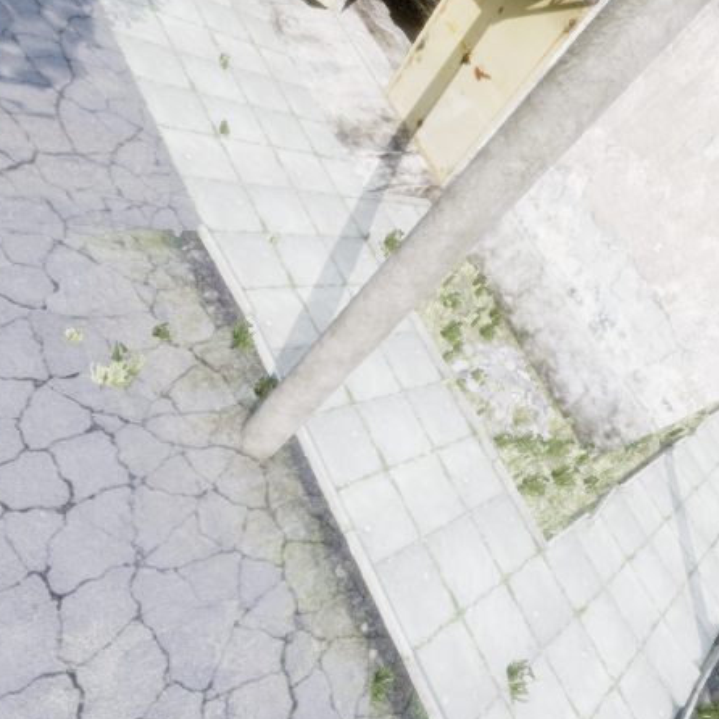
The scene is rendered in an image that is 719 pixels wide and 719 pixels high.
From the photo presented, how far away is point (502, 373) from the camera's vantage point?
934cm

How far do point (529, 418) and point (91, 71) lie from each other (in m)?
8.73

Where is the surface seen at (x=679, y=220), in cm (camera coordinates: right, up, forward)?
(505, 217, 799)

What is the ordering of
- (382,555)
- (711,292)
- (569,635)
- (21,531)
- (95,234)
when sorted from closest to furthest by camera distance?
(21,531) < (382,555) < (95,234) < (569,635) < (711,292)

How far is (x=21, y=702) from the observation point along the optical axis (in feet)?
12.4

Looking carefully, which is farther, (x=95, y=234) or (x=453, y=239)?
(x=95, y=234)

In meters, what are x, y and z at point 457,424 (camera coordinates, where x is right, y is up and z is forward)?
(1.56, -1.05, 8.00)

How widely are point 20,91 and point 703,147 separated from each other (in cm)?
946

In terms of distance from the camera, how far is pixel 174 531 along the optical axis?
4.99m

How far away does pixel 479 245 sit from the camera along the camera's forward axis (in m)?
10.8

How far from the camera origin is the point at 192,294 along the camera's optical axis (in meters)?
6.61

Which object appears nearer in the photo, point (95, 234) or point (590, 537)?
point (95, 234)

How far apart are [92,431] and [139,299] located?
5.85 feet

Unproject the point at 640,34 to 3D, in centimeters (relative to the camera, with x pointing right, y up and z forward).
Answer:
(138, 158, 255)

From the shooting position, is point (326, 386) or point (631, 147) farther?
point (631, 147)

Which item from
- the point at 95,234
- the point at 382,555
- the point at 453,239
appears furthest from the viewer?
the point at 95,234

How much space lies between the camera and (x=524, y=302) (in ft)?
33.3

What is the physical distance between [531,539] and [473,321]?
409 cm

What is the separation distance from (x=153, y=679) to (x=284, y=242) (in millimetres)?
5964

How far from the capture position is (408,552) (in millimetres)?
6232

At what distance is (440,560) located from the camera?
642 cm

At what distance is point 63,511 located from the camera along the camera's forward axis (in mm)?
4613

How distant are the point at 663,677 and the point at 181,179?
1029 cm
